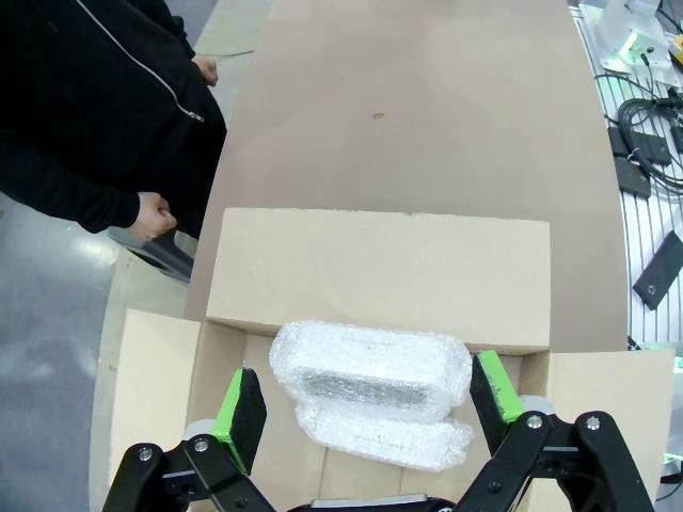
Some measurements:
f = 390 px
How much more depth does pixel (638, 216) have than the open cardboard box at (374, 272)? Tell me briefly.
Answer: It's 0.193 m farther away.
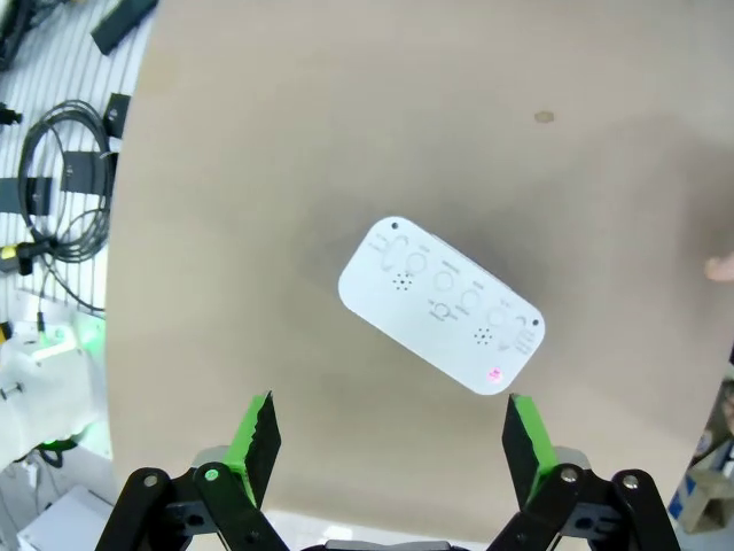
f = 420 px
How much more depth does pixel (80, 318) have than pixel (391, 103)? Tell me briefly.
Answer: It's 0.213 m farther away.
